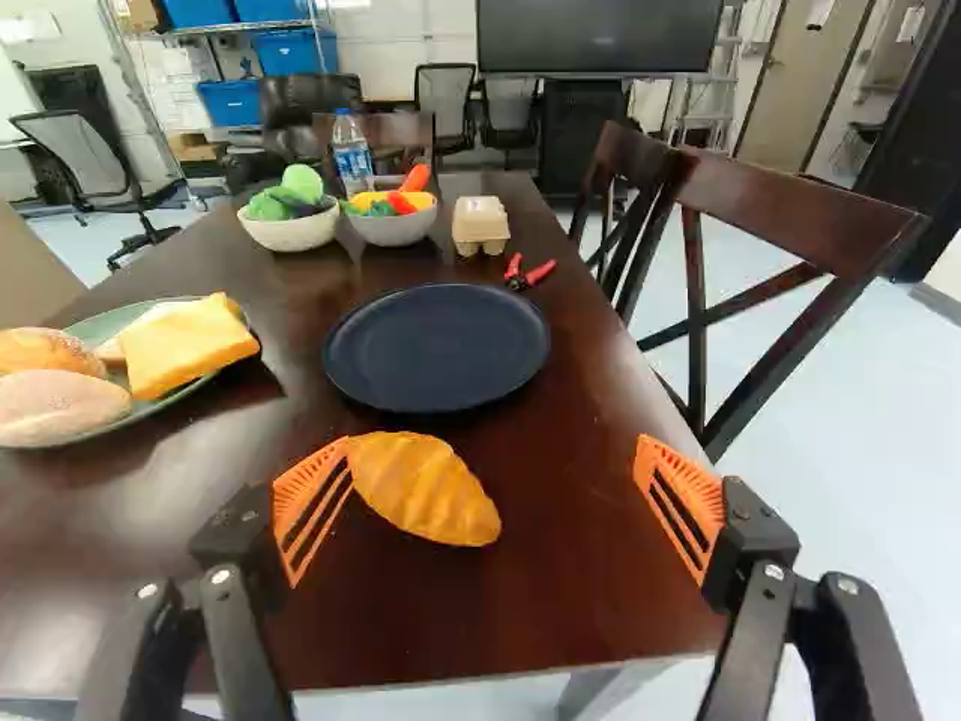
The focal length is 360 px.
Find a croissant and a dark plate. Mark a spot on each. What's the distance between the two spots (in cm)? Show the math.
Croissant: at (412, 476), depth ≈ 24.3 cm
Dark plate: at (445, 346), depth ≈ 43.2 cm
Gap across the image ≈ 10.4 cm
Depth gap = 43.2 - 24.3 = 18.9 cm
Total distance = √(gap across the image² + depth gap²) = √(10.4² + 18.9²) = 21.6 cm
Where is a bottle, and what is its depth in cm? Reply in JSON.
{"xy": [352, 153], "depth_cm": 60.4}
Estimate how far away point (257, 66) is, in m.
2.979
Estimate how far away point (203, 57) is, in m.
2.616
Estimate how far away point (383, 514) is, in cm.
24.1
